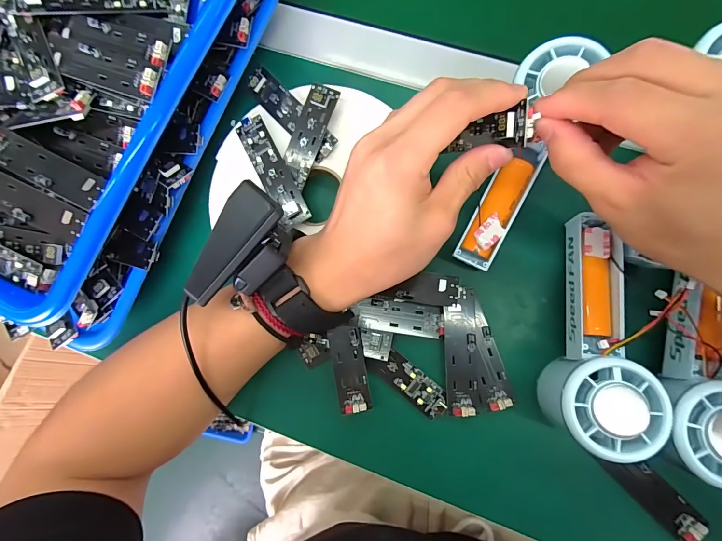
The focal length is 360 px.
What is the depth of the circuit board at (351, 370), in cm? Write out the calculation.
Edge pixels: (342, 326), (357, 413)
Actual size ≈ 6.5 cm
Apparent size = √((357 - 342)² + (413 - 326)²) = 88 px
Distance from the camera = focal length × actual size / apparent size = 360 × 6.5 / 88 = 26.6 cm
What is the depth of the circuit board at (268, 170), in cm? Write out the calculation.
Edge pixels: (244, 117), (299, 223)
Actual size ≈ 9.3 cm
Apparent size = √((299 - 244)² + (223 - 117)²) = 119 px
Distance from the camera = focal length × actual size / apparent size = 360 × 9.3 / 119 = 28.1 cm
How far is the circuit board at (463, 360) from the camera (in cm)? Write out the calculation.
Edge pixels: (461, 288), (466, 416)
Actual size ≈ 9.5 cm
Apparent size = √((466 - 461)² + (416 - 288)²) = 128 px
Distance from the camera = focal length × actual size / apparent size = 360 × 9.5 / 128 = 26.7 cm
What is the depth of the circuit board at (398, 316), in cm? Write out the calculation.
Edge pixels: (352, 311), (443, 324)
Actual size ≈ 6.8 cm
Apparent size = √((443 - 352)² + (324 - 311)²) = 92 px
Distance from the camera = focal length × actual size / apparent size = 360 × 6.8 / 92 = 26.6 cm
